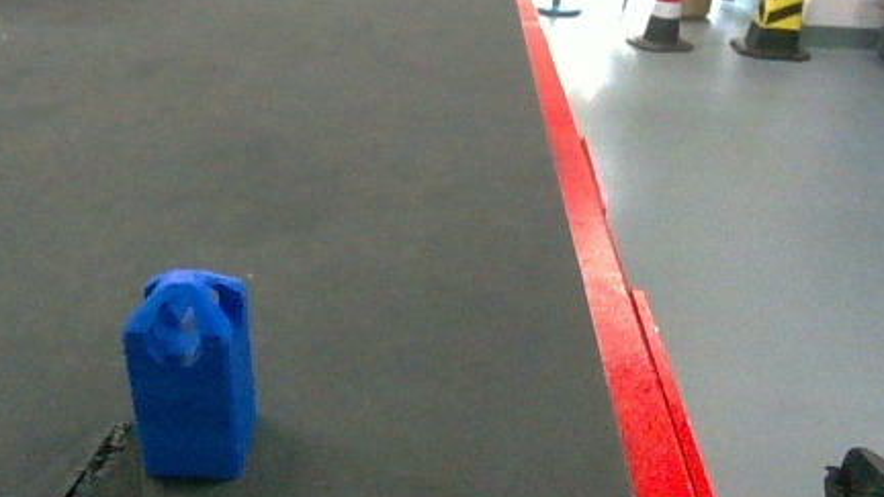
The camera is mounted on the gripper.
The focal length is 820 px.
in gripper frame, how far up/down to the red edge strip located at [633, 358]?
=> 9.0 inches down
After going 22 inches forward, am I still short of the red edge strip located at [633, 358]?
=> no
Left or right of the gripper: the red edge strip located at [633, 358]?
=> right
